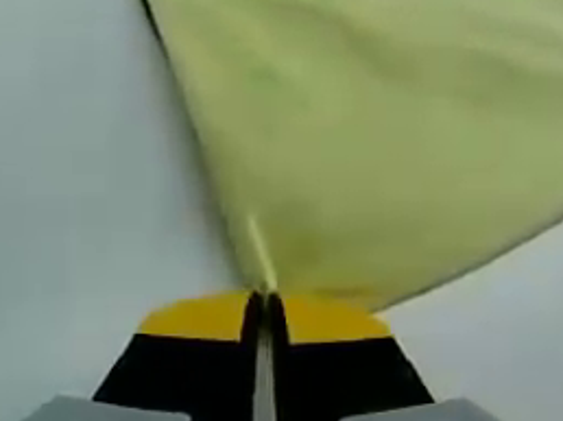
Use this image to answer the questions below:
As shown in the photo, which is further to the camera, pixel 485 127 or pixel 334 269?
pixel 485 127

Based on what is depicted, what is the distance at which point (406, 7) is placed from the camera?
0.20m

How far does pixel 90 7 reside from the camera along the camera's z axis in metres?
0.19

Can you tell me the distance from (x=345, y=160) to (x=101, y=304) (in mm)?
92

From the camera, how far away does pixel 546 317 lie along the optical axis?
0.14 metres

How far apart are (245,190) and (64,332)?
72 mm

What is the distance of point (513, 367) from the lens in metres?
0.13

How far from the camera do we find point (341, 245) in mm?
142

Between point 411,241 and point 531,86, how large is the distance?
0.348 feet

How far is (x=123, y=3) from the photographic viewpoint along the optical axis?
0.643ft

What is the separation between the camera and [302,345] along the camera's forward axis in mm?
93

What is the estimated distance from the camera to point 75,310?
0.13m

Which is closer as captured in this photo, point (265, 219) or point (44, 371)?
point (44, 371)

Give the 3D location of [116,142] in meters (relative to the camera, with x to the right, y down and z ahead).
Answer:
(-0.059, -0.022, 0.157)

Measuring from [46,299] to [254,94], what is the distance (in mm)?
102

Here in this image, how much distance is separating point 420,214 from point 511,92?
0.269 feet

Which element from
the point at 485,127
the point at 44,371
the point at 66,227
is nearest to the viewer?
the point at 44,371

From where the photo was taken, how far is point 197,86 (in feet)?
0.55

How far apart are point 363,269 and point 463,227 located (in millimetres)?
40

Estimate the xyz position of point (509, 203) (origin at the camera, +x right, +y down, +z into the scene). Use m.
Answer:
(0.084, 0.002, 0.157)

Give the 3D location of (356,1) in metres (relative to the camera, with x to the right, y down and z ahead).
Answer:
(0.037, -0.098, 0.201)

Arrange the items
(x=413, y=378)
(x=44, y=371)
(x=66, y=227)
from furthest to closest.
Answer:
(x=66, y=227), (x=44, y=371), (x=413, y=378)
